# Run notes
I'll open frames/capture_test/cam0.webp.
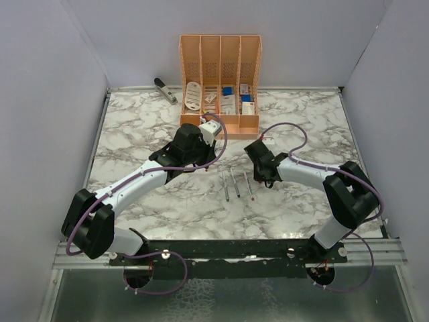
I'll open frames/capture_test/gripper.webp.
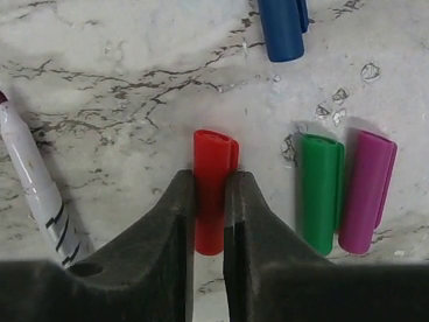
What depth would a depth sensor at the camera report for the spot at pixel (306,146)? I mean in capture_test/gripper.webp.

Roughly 14.3 cm

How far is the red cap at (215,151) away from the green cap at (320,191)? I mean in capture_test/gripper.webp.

Roughly 3.6 cm

